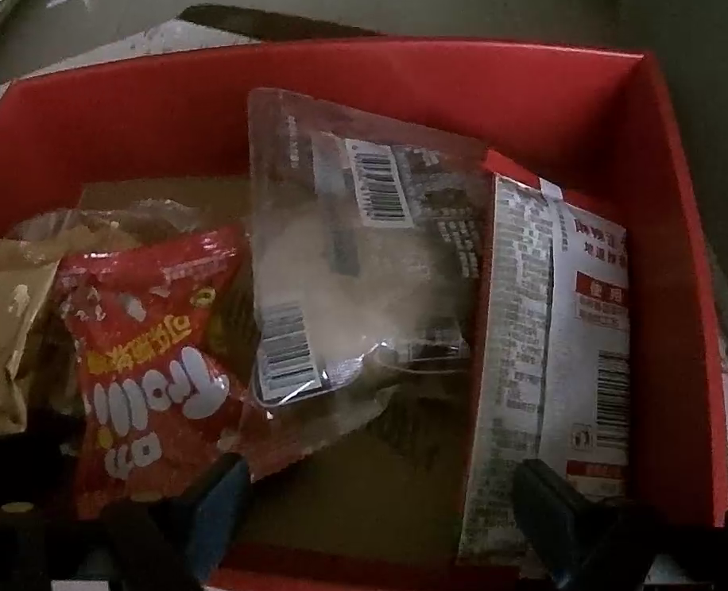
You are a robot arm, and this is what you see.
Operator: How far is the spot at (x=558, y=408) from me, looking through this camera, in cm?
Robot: 16.5 centimeters.
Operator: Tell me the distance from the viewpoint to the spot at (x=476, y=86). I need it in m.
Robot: 0.209 meters.
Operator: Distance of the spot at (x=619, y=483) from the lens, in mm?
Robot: 164 millimeters.
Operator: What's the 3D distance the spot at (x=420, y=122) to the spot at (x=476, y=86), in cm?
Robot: 2.7 centimeters.
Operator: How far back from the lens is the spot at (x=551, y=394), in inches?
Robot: 6.5 inches.
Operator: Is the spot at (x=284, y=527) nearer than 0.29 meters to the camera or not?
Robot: Yes.
